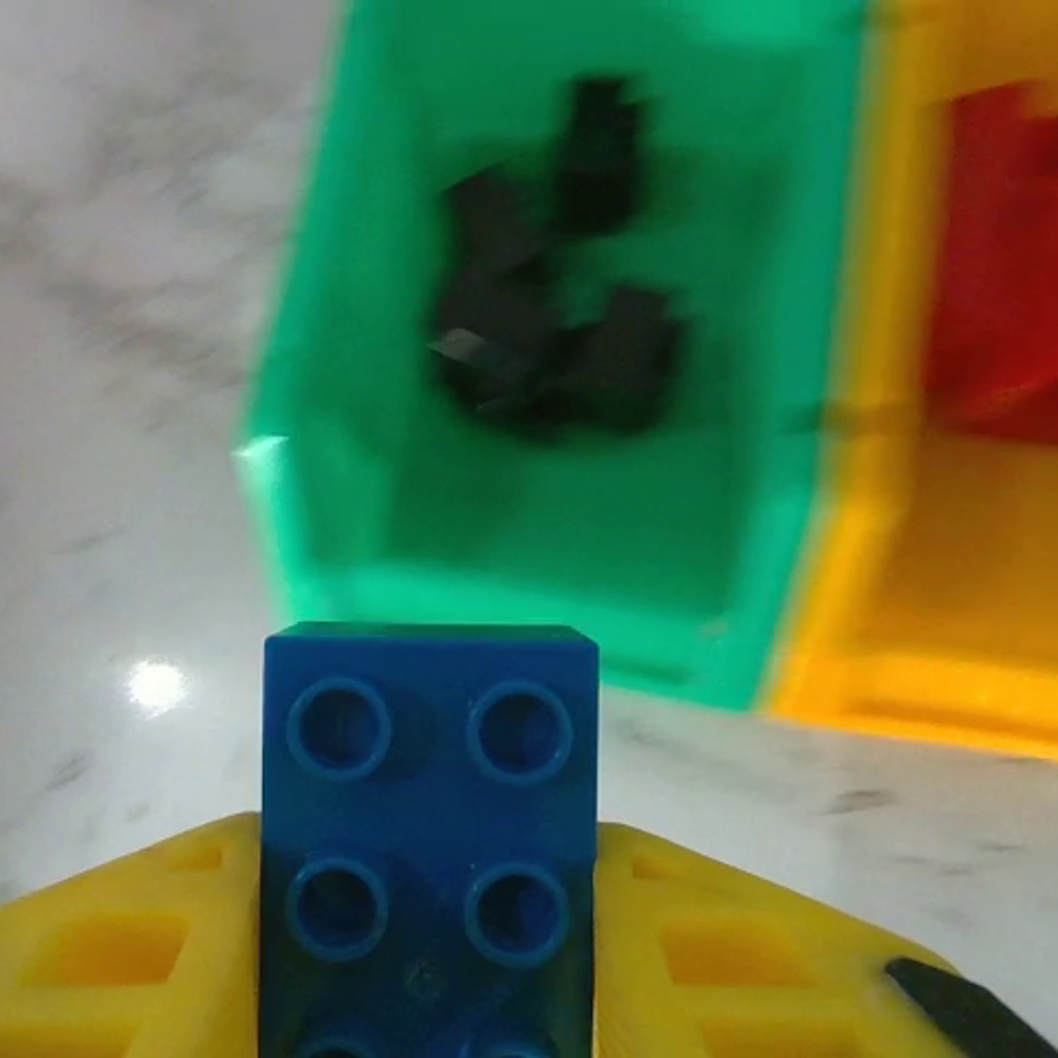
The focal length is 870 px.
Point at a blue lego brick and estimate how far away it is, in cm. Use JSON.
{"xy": [428, 854], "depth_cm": 7.9}
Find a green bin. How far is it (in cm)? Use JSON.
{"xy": [408, 512], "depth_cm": 25.8}
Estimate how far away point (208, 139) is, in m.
0.303
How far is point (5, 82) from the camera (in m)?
0.327
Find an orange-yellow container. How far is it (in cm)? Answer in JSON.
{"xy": [962, 611], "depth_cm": 22.1}
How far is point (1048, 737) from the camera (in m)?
0.185
